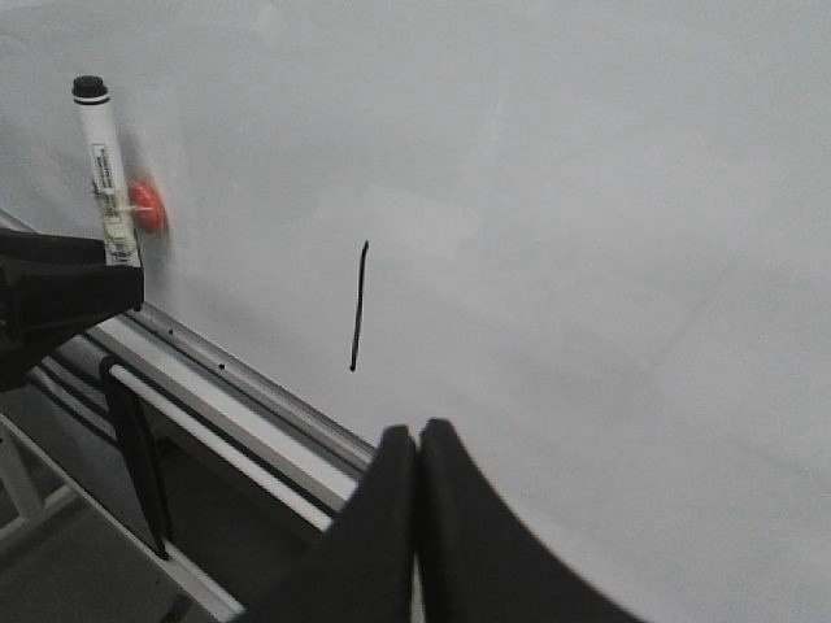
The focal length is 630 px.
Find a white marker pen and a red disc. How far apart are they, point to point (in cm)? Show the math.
White marker pen: at (91, 94), depth ≈ 29.4 cm
Red disc: at (148, 214), depth ≈ 34.0 cm
Gap across the image ≈ 5.0 cm
Depth gap = 34.0 - 29.4 = 4.6 cm
Distance = √(gap across the image² + depth gap²) = √(5.0² + 4.6²) = 6.8 cm
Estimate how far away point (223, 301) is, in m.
0.354
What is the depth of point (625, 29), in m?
0.173
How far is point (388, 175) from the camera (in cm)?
24.2
